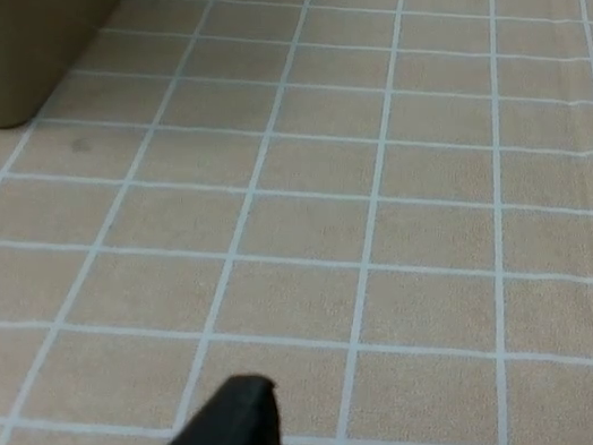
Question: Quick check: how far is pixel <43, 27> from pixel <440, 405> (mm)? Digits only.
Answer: 220

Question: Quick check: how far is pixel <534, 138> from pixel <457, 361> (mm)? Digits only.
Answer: 136

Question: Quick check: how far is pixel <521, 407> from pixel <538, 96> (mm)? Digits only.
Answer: 185

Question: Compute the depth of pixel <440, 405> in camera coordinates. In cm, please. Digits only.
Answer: 31.5

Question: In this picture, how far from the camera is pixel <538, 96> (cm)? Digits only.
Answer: 45.4

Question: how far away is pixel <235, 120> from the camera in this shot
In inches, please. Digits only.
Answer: 17.4

